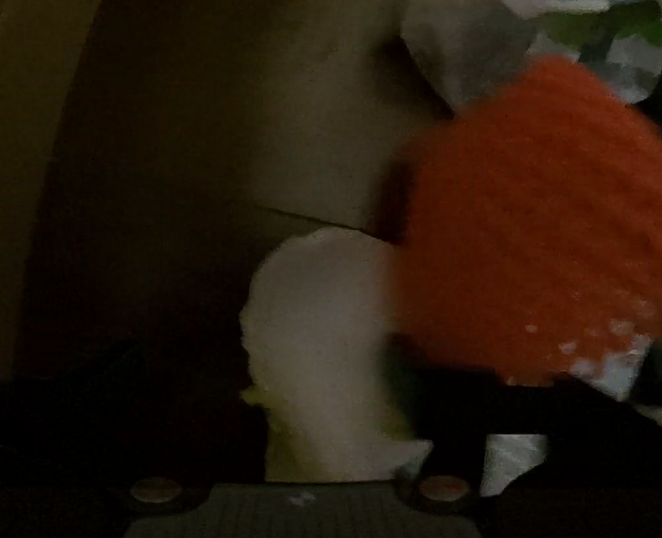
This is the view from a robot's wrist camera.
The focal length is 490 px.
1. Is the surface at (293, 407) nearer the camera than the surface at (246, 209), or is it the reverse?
the surface at (293, 407)
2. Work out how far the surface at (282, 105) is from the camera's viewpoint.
0.15 metres
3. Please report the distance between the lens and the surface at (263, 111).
0.15 metres
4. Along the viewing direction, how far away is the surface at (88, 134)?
0.14 metres
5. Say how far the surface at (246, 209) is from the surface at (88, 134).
0.06 metres
